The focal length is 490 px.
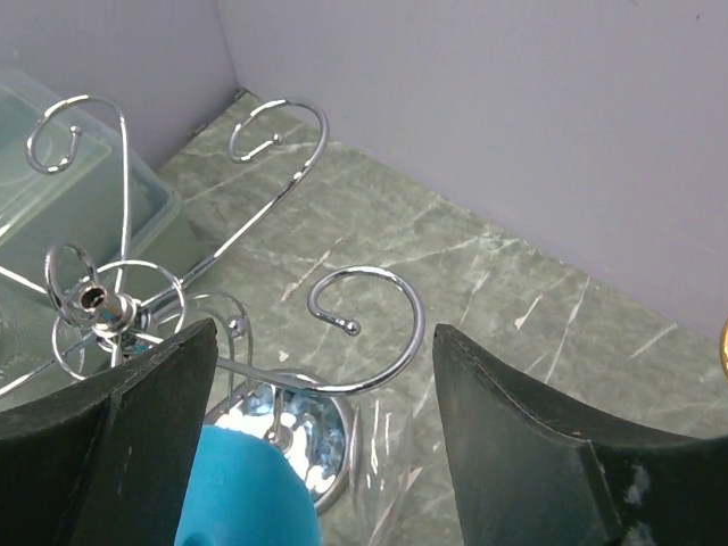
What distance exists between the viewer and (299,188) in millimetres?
634

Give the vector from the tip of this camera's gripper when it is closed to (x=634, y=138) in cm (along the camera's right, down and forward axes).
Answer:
(22.8, -12.6, 25.3)

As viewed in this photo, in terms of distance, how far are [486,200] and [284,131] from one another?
298 millimetres

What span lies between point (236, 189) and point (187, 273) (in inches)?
5.33

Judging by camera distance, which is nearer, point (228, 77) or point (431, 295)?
point (431, 295)

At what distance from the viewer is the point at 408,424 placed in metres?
0.484

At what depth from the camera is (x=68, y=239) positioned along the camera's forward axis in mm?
427

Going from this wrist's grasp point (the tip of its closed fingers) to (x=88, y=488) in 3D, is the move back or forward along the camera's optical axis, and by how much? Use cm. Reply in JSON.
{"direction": "back", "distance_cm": 7.5}

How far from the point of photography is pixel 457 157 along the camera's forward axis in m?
0.551

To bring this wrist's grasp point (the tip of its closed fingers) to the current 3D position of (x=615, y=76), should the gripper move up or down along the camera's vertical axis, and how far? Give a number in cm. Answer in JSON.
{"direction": "up", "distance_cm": 16.4}

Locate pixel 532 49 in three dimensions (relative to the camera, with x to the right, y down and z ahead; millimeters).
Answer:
(135, -179, 400)

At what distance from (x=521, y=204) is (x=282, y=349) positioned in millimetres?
301

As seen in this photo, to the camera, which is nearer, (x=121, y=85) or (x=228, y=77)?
(x=121, y=85)

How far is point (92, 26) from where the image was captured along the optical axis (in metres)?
0.534

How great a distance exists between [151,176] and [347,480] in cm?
34.3

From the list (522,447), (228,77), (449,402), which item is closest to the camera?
(522,447)

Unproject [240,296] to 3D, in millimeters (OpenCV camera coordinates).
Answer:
(-143, 27, 567)

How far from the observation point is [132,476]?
0.294 feet

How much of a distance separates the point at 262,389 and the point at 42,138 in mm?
306

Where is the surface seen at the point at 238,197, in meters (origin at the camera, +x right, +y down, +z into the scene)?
(-0.164, -0.098, 0.635)

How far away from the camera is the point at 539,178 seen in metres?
0.496

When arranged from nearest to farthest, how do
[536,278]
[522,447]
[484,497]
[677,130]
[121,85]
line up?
1. [522,447]
2. [484,497]
3. [677,130]
4. [536,278]
5. [121,85]

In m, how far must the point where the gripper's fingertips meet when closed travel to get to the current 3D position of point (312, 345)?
0.390

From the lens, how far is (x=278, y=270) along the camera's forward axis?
0.579 metres

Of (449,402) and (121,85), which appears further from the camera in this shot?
(121,85)

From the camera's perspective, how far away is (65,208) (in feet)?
1.349

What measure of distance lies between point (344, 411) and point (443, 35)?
1.185ft
